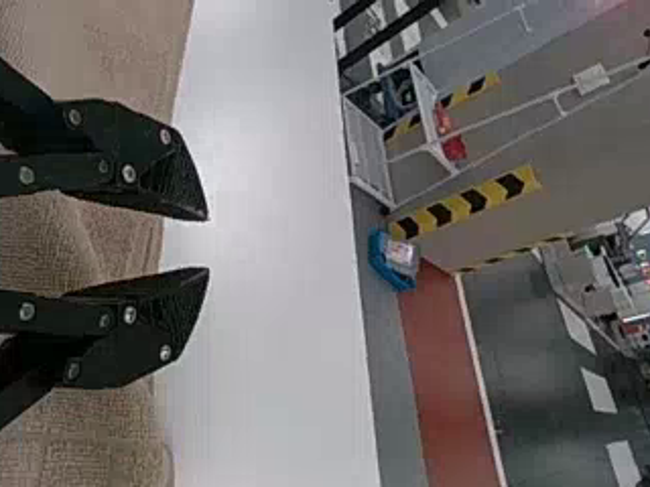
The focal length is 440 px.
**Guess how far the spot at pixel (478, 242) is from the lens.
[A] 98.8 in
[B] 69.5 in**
[A] 98.8 in

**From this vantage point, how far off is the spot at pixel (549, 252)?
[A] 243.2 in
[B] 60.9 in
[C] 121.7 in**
[A] 243.2 in

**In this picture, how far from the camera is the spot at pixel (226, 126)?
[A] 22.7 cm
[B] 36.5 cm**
[B] 36.5 cm

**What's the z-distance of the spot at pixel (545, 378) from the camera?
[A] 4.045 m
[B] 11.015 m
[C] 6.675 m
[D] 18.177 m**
[A] 4.045 m

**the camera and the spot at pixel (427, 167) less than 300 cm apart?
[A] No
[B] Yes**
[B] Yes

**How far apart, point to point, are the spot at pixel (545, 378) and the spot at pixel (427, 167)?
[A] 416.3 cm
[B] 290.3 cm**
[B] 290.3 cm

